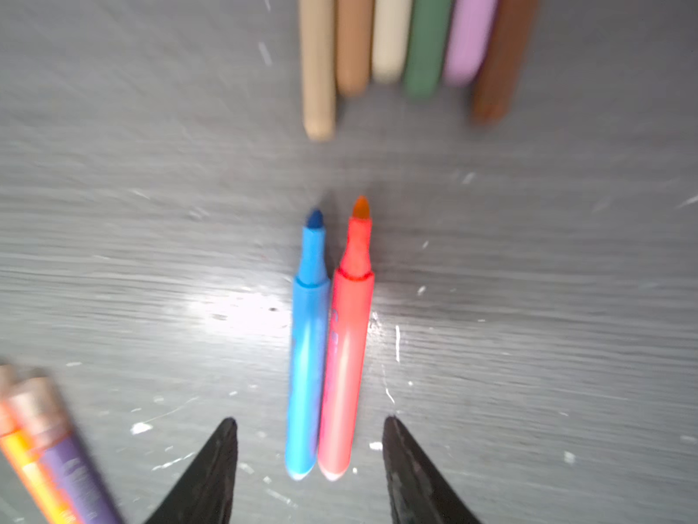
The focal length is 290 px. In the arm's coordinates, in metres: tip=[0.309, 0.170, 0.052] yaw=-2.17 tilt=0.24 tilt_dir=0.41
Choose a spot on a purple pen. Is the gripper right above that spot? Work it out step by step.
Purple pen: pixel (35, 436)
Going straight down, the gripper lands at: (324, 374)
Gap right in the picture ≈ -0.163 m
Gap up in the picture ≈ -0.061 m
Picture right, in the arm's axes = (cos(yaw), sin(yaw)) = (cos(-2.17), sin(-2.17)) = (-0.564, -0.826)
Picture up, in the arm's axes = (-sin(yaw), cos(yaw)) = (0.826, -0.564)
Move = gap right × picture right + gap up × picture up = -0.163 × (-0.564, -0.826) + (-0.061) × (0.826, -0.564) = (0.042, 0.169) m
New position = tip + move = (0.309, 0.170) + (0.042, 0.169) = (0.351, 0.339) m
Distance to move = √(0.042² + 0.169²) = 0.174 m
Lined up (within 0.02 m)? 0.174 ≥ 0.02, so no
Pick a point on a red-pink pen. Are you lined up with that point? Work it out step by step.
Red-pink pen: pixel (347, 349)
Going straight down, the gripper lands at: (324, 374)
Gap right in the picture ≈ 0.010 m
Gap up in the picture ≈ 0.013 m
Picture right, in the arm's axes = (cos(yaw), sin(yaw)) = (cos(-2.17), sin(-2.17)) = (-0.564, -0.826)
Picture up, in the arm's axes = (-sin(yaw), cos(yaw)) = (0.826, -0.564)
Move = gap right × picture right + gap up × picture up = 0.010 × (-0.564, -0.826) + 0.013 × (0.826, -0.564) = (0.005, -0.016) m
New position = tip + move = (0.309, 0.170) + (0.005, -0.016) = (0.314, 0.154) m
Distance to move = √(0.005² + (-0.016)²) = 0.017 m
Lined up (within 0.02 m)? 0.017 < 0.02, so yes
